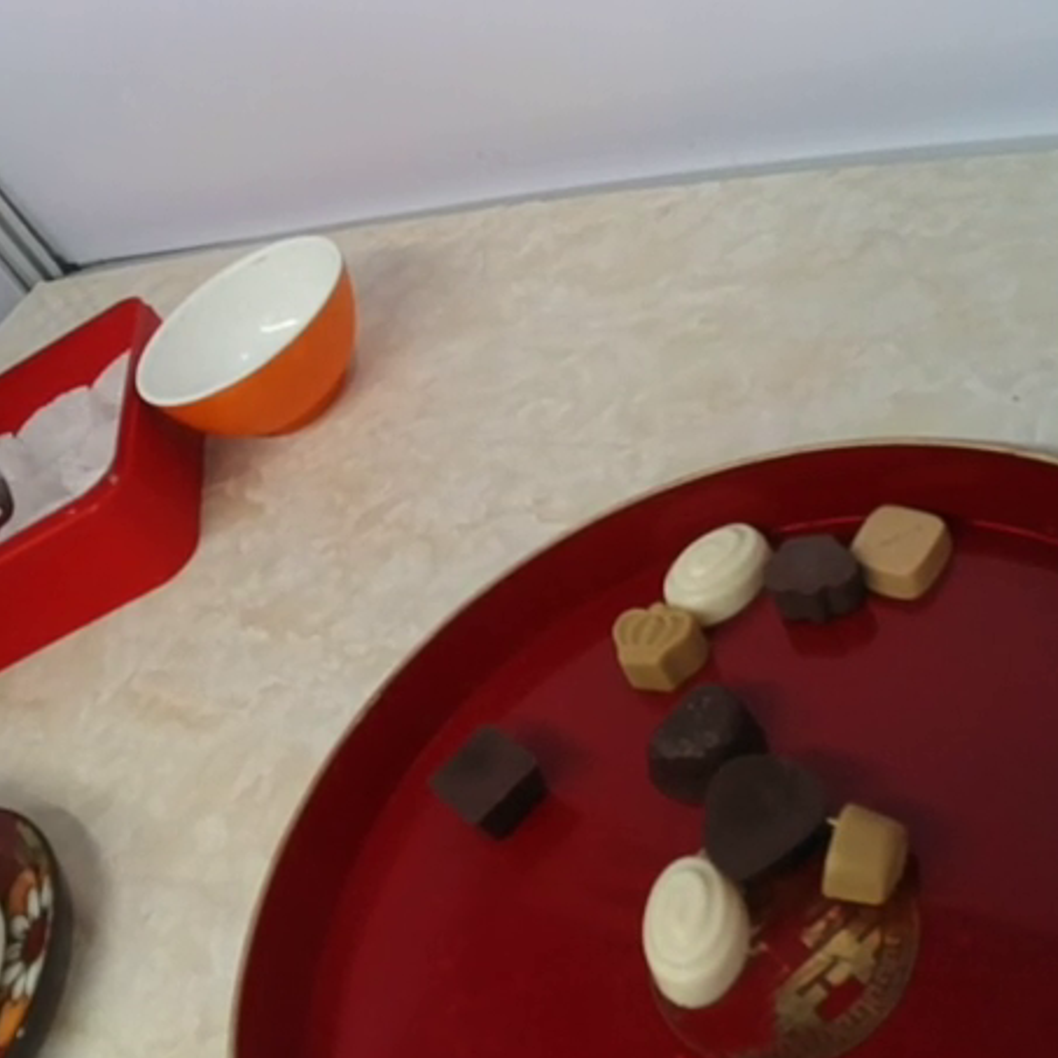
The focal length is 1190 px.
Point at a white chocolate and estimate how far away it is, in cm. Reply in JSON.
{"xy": [713, 582], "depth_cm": 35.7}
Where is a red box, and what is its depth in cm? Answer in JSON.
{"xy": [110, 547], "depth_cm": 52.3}
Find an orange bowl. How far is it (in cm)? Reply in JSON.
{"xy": [237, 337], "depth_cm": 59.8}
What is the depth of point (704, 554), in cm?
36.4
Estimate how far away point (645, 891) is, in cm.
31.5
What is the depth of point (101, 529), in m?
0.515
